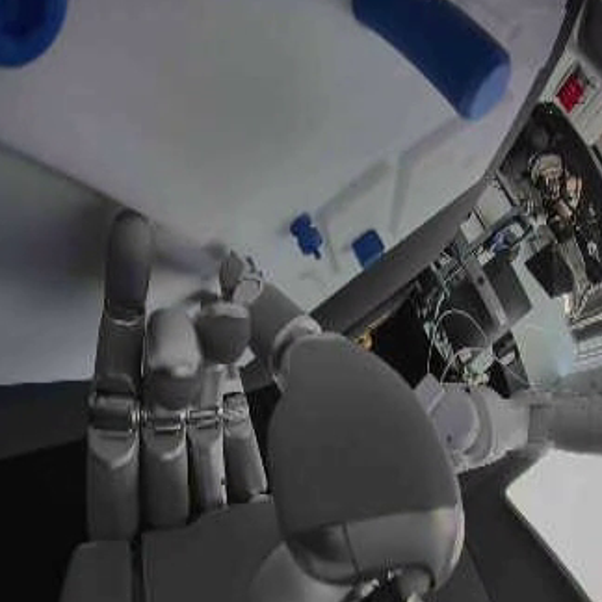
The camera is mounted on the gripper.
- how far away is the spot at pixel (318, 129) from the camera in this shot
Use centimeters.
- About 10.5 centimeters from the camera.
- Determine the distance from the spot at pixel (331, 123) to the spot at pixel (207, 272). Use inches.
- The distance is about 3.6 inches.
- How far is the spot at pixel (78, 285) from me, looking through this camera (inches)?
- Estimated at 3.1 inches.
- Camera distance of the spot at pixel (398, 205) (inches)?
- That's 7.9 inches.
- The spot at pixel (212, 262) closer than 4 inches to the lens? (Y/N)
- N.
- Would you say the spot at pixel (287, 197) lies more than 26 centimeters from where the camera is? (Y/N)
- N.
